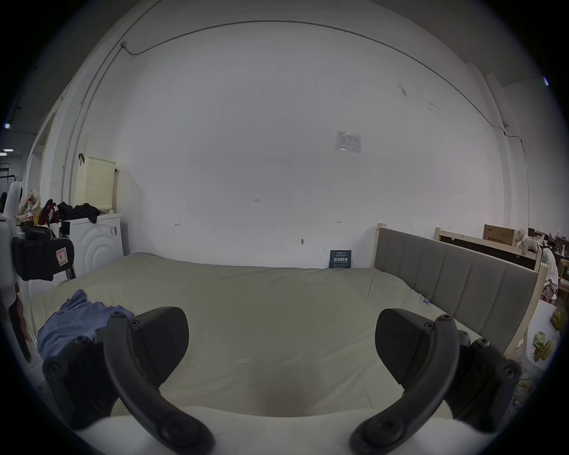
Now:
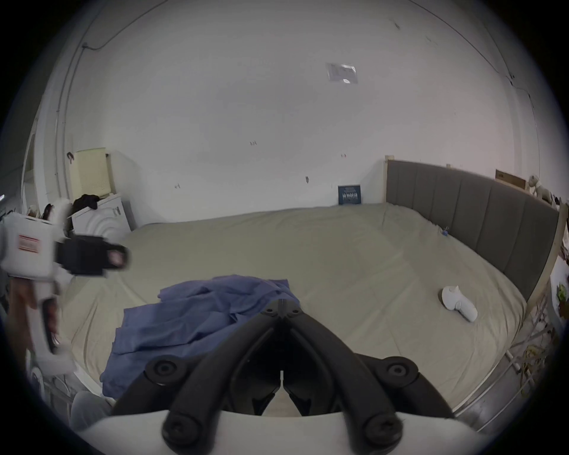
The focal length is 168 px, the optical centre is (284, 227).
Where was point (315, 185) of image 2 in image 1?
[309, 248]
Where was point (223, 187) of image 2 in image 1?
[222, 236]
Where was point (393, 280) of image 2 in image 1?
[372, 348]
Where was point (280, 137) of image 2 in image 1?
[283, 198]
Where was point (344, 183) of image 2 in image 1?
[337, 247]
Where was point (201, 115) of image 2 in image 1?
[212, 161]
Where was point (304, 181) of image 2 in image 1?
[299, 243]
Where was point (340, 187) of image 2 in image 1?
[332, 251]
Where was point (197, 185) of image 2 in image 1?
[197, 228]
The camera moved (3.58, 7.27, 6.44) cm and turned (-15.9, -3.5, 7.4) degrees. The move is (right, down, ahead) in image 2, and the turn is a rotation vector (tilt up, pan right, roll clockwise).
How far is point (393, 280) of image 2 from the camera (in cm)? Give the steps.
In image 1: (372, 348)
Lens distortion: too large to triangulate
Depth ≈ 39.7 cm
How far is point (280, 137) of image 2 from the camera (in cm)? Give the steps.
In image 1: (283, 198)
Lens distortion: too large to triangulate
Depth ≈ 99.8 cm
